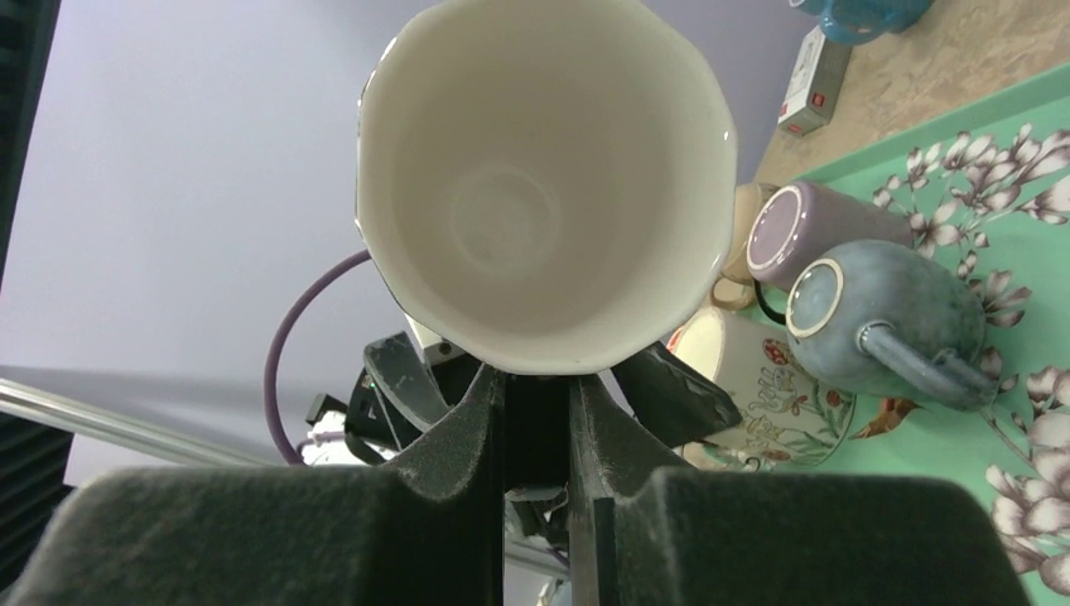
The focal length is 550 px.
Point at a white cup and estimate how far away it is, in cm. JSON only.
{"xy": [548, 169], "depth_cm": 14.2}
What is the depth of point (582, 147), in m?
0.138
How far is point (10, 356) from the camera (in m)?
0.789
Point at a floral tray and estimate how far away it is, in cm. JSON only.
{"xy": [970, 173], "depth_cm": 36.9}
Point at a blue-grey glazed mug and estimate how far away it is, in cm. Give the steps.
Position in the image: (886, 316)
Edges: (883, 395), (908, 248)
Span in the image = sqrt((908 - 883)^2 + (395 - 248)^2) = 149 px
Physical span: about 8.7 cm
Distance = focal length * physical span / span in the image = 550 * 8.7 / 149 = 32.1 cm
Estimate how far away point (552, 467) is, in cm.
13.0
